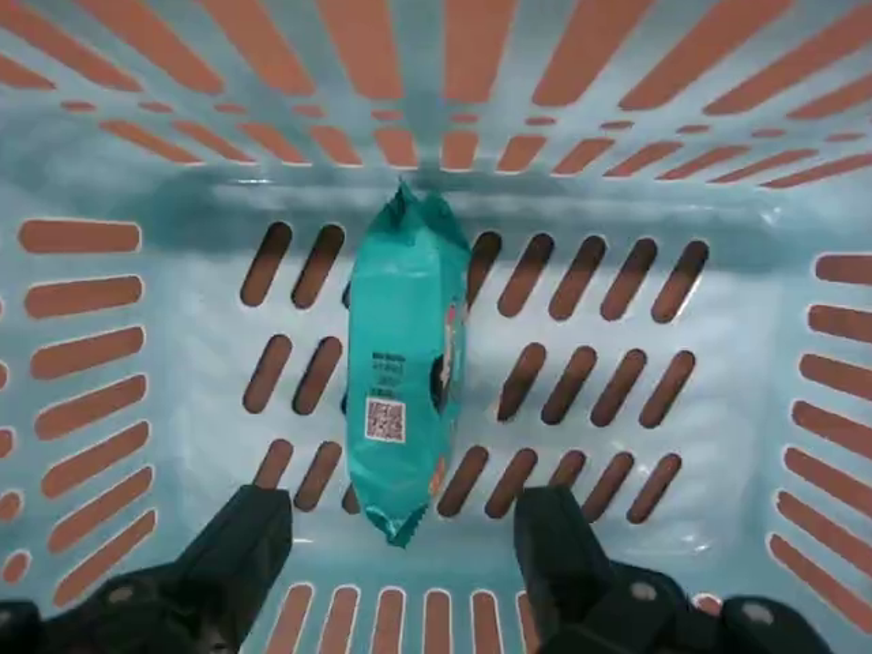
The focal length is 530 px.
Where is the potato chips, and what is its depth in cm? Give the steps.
Pixel: (402, 368)
Opposite edges: (395, 545), (410, 190)
Apparent size = sqrt((410 - 395)^2 + (545 - 190)^2) = 355 px
Physical size: about 12.3 cm
Depth = focal length * physical size / apparent size = 530 * 12.3 / 355 = 18.4 cm
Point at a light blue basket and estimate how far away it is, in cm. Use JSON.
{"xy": [765, 354], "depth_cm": 22.2}
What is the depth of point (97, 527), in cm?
18.5
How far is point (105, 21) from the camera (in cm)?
8.6
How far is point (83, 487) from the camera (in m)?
0.178
